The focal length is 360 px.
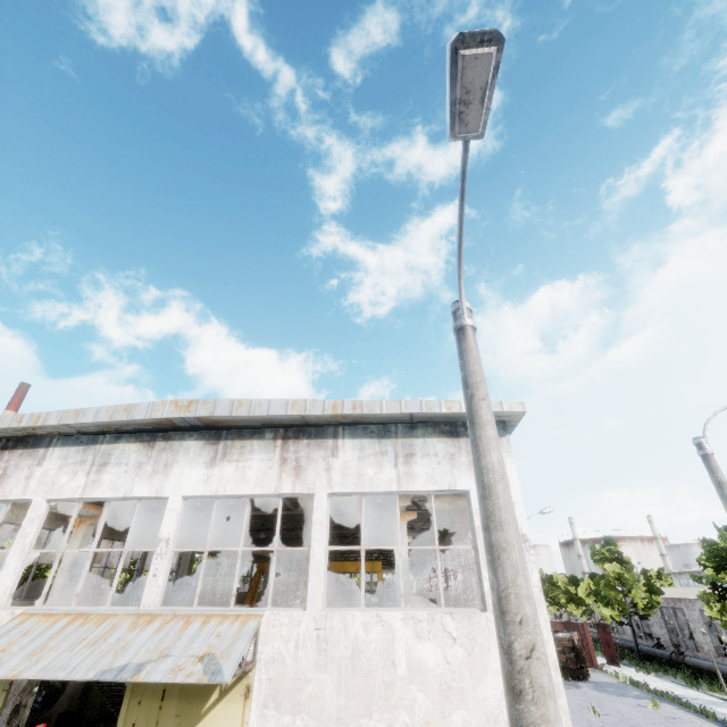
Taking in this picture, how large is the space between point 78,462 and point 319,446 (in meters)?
7.31

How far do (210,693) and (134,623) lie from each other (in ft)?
7.60

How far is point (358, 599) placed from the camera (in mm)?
69250

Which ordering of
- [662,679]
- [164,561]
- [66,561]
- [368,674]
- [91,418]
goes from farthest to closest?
[662,679]
[66,561]
[91,418]
[164,561]
[368,674]

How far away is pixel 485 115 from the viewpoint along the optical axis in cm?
368

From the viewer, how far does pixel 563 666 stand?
27.8 m

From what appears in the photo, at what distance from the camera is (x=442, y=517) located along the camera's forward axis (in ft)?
80.5

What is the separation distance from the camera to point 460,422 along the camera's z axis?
1043 centimetres

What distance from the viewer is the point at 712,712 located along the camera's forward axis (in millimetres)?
18812

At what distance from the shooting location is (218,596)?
29875mm

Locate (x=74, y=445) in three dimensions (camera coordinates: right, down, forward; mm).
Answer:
(-8916, 2540, 11211)

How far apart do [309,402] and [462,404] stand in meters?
4.33

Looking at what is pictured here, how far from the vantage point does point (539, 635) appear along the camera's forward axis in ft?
9.25

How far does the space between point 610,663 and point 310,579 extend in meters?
37.7

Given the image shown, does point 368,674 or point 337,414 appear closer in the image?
point 368,674

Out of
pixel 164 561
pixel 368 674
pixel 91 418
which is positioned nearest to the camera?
pixel 368 674

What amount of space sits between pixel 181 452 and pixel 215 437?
3.43ft

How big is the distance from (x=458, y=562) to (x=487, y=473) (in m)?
18.5

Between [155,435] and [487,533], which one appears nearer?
[487,533]

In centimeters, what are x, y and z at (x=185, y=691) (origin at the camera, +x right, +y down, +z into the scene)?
(-384, 708, 786)

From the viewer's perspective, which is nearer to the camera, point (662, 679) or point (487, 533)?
point (487, 533)

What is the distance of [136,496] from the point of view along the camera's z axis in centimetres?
1024

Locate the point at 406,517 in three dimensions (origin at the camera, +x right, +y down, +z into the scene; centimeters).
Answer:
(155, 560, 1323)
